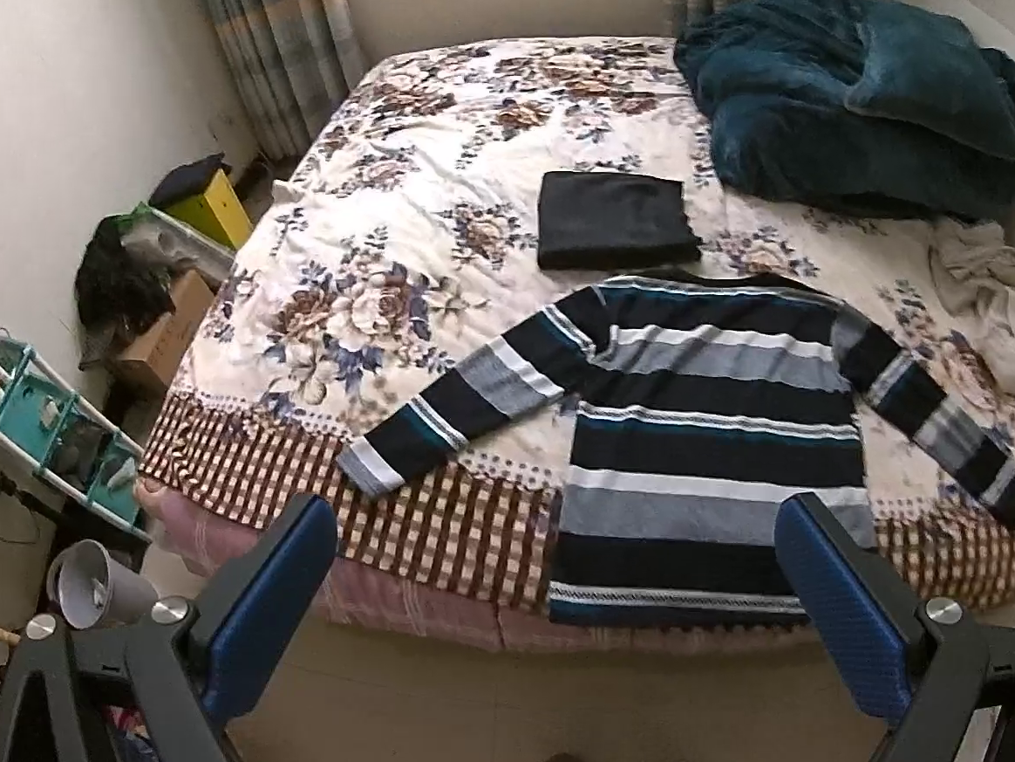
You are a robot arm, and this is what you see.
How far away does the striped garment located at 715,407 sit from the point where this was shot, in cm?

74 cm

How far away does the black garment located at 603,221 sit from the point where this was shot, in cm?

96 cm

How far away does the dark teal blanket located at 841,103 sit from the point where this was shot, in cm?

89 cm

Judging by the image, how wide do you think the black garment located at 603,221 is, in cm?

28 cm

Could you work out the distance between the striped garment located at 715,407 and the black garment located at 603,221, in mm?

408 mm

